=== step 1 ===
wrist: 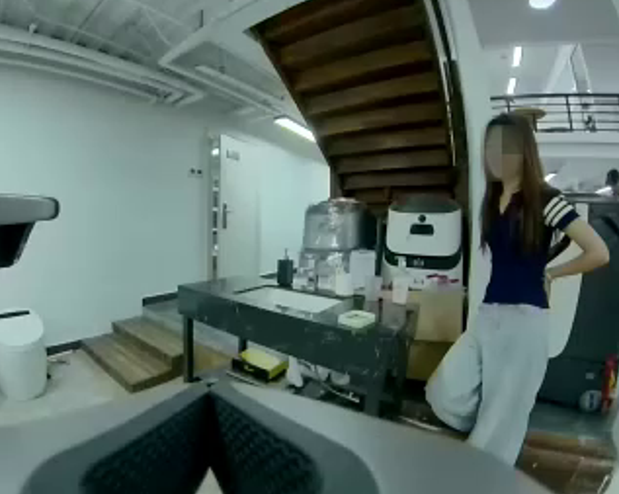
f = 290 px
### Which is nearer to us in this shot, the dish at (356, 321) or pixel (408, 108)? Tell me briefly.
Looks like the dish at (356, 321).

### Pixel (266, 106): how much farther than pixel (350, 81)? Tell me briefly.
Pixel (266, 106) is 1.04 m farther back.

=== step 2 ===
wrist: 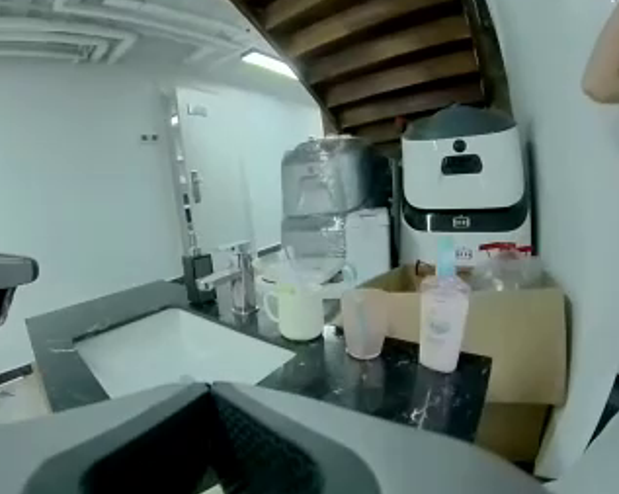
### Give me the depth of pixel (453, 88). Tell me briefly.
I'd estimate 2.09 m.

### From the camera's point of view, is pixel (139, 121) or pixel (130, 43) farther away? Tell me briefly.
The farther one is pixel (139, 121).

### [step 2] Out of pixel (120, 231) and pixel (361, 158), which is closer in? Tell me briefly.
Pixel (361, 158), it seems.

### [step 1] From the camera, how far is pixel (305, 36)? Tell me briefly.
2.16 m from the camera.

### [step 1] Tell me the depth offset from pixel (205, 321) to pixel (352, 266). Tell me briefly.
Close to 0.83 m.

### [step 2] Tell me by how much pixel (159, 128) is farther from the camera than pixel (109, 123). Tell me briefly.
I'd say 0.43 m.

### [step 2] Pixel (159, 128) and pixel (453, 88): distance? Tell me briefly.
Best guess: 2.60 m.

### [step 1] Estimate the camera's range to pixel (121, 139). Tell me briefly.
It's 2.41 m away.

